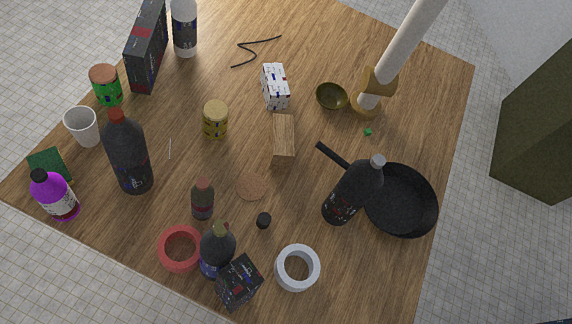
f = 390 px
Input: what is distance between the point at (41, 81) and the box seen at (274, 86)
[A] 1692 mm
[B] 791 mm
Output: A
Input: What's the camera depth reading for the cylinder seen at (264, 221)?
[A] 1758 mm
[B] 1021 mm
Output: B
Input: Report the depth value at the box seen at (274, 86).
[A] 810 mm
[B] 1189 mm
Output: B
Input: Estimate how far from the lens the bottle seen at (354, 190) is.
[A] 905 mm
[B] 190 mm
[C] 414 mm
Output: A
